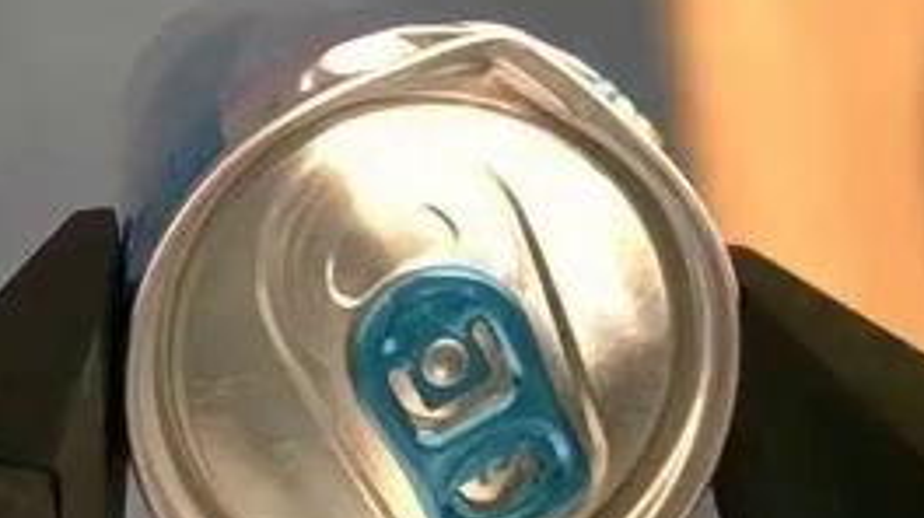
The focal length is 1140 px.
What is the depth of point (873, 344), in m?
0.084
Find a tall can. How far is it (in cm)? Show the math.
Position in the image: (435, 351)
Endpoints: (134, 330), (732, 353)
Span in pixels = √((732 - 134)² + (353 - 330)²) = 598 px
Actual span ≈ 4.8 cm
Distance = focal length · actual span / span in pixels = 1140 · 4.8 / 598 = 9.2 cm
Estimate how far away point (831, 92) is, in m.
0.248
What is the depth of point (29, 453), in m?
0.064
